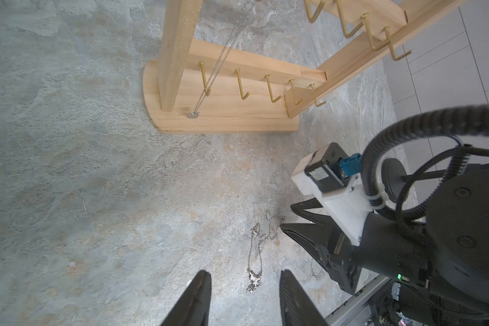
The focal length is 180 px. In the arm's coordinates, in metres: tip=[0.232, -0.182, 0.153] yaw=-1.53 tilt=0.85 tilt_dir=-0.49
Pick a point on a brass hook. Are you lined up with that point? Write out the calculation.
Brass hook: pixel (237, 71)
Going straight down, the gripper lands at: (185, 244)
Offset right in the image ≈ 0.022 m
Offset up in the image ≈ 0.165 m
Image right, in the arm's axes = (cos(yaw), sin(yaw)) = (cos(-1.53), sin(-1.53)) = (0.041, -0.999)
Image up, in the arm's axes = (-sin(yaw), cos(yaw)) = (0.999, 0.041)
Move = offset right × image right + offset up × image up = 0.022 × (0.041, -0.999) + 0.165 × (0.999, 0.041) = (0.166, -0.015) m
Target = tip + move = (0.232, -0.182) + (0.166, -0.015) = (0.398, -0.197) m
Distance to move = √(0.166² + (-0.015)²) = 0.167 m
Lined up (within 0.02 m)? 0.167 ≥ 0.02, so no
